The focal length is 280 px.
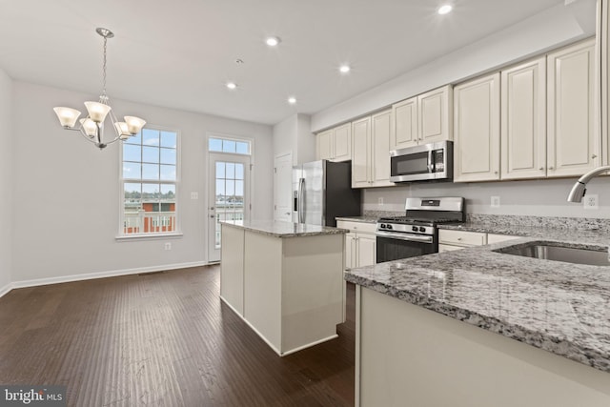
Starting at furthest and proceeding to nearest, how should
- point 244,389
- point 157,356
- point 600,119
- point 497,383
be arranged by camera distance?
point 157,356, point 244,389, point 600,119, point 497,383

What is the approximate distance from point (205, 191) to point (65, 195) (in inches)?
75.8

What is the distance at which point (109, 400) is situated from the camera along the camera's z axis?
160cm

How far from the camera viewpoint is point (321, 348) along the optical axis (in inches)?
85.7

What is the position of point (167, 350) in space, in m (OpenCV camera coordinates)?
(-1.04, 1.11, 2.13)

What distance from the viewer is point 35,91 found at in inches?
149

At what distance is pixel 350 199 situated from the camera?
4.42m

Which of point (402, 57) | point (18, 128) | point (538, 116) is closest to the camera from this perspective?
point (538, 116)

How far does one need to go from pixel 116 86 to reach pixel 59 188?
1629 millimetres

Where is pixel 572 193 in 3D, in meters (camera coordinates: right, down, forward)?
(0.96, -0.04, 1.02)

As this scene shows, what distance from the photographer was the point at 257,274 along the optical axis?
2.40m

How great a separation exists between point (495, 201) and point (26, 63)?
17.8 ft

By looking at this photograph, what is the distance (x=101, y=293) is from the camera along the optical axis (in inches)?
136

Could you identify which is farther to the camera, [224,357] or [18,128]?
[18,128]

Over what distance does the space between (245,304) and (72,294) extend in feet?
7.84

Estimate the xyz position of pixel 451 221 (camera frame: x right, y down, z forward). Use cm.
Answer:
(156, 19, 299)

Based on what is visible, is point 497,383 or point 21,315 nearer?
point 497,383

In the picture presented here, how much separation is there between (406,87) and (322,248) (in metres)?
2.38

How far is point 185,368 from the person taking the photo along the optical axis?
1907mm

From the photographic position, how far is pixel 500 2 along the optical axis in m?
2.19

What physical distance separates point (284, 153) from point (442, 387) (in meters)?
4.99

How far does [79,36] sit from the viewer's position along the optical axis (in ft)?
8.80

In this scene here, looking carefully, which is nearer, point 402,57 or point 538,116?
point 538,116
